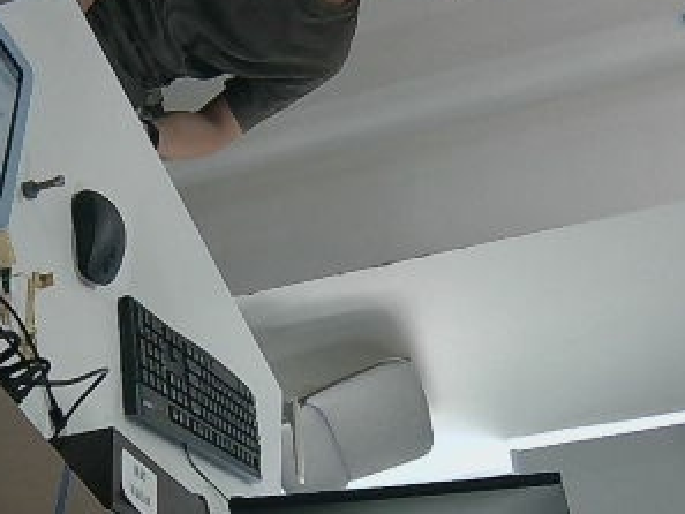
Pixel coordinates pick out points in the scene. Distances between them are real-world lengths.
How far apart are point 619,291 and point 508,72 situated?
0.55 m

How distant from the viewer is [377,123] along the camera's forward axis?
2.52 metres

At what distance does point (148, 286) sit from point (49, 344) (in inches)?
11.69

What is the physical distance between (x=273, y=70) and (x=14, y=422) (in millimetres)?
1323

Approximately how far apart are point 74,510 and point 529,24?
2105mm

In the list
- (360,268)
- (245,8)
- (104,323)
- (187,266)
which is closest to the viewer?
(104,323)

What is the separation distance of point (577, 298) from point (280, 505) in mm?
1608

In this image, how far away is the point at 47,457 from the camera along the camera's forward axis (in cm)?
75.0

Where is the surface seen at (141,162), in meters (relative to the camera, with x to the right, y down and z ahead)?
(-0.259, -0.122, 1.390)

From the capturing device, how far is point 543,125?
2.49m

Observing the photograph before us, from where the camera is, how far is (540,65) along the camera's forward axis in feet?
8.03

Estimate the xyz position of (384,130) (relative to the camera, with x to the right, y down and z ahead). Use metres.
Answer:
(0.094, -0.290, 2.539)

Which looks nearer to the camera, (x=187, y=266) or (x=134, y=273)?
(x=134, y=273)

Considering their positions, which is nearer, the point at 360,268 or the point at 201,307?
the point at 201,307

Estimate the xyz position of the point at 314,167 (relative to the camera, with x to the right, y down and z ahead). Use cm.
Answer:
(-6.8, -21.2, 259.6)

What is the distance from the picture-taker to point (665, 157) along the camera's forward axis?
236.1 centimetres

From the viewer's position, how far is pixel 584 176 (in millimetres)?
2389

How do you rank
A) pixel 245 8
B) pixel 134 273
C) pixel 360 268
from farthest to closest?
pixel 360 268 > pixel 245 8 > pixel 134 273

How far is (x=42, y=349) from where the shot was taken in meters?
1.00

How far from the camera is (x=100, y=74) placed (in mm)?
1313

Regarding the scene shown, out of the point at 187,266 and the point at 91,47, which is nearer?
the point at 91,47

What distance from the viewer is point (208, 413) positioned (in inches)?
54.08

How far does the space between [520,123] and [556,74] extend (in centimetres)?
13.5
